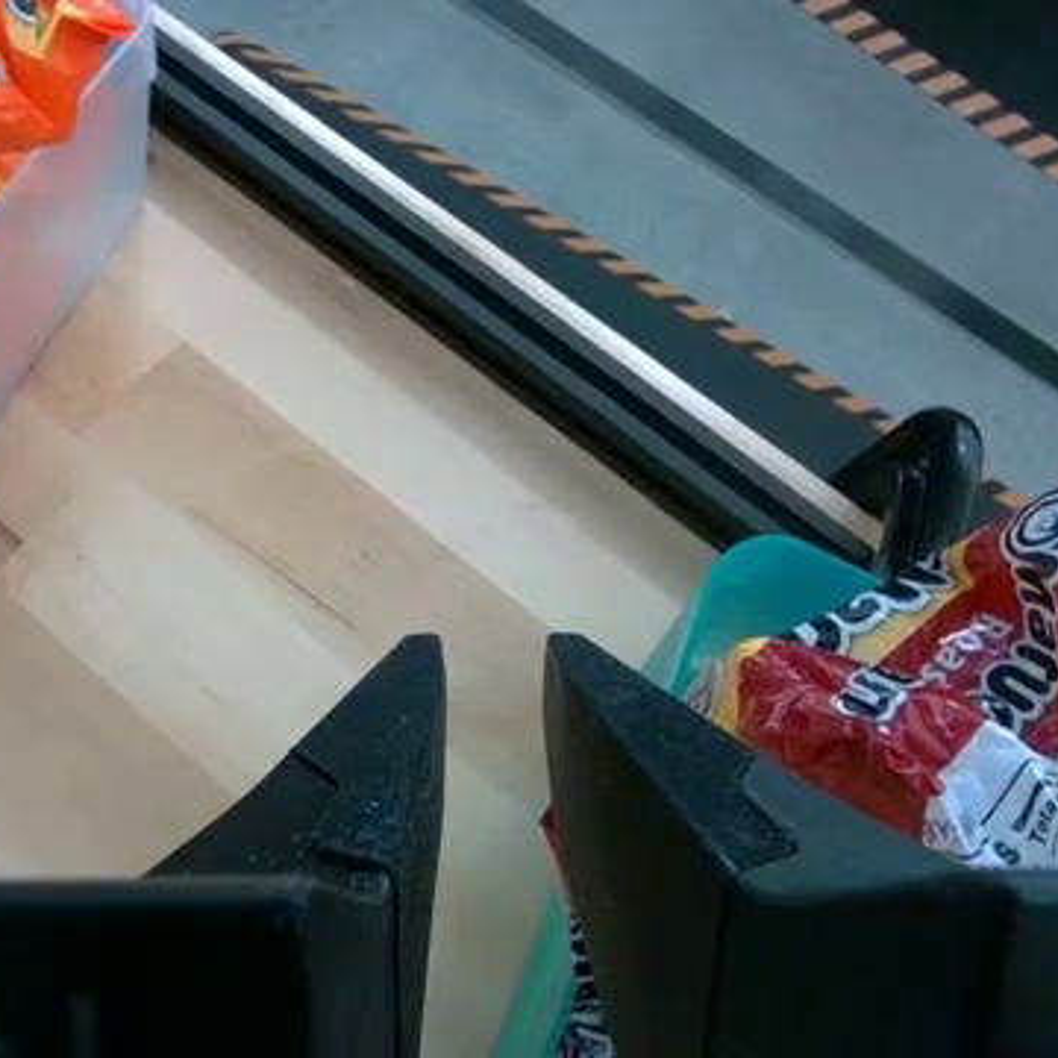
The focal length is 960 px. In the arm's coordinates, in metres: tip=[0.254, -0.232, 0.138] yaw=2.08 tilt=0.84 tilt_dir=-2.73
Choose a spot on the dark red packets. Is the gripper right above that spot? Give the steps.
Dark red packets: at (1033, 706)
Going straight down, the gripper lands at: (411, 864)
Error right in the picture ≈ 0.073 m
Error up in the picture ≈ 0.004 m
Picture right, in the arm's axes = (cos(yaw), sin(yaw)) = (cos(2.08), sin(2.08)) = (-0.487, 0.873)
Picture up, in the arm's axes = (-sin(yaw), cos(yaw)) = (-0.873, -0.487)
Move = error right × picture right + error up × picture up = 0.073 × (-0.487, 0.873) + 0.004 × (-0.873, -0.487) = (-0.039, 0.062) m
Target = tip + move = (0.254, -0.232) + (-0.039, 0.062) = (0.215, -0.170) m
Length of the move = √((-0.039)² + 0.062²) = 0.073 m
Lined up (within 0.02 m)? 0.073 ≥ 0.02, so no
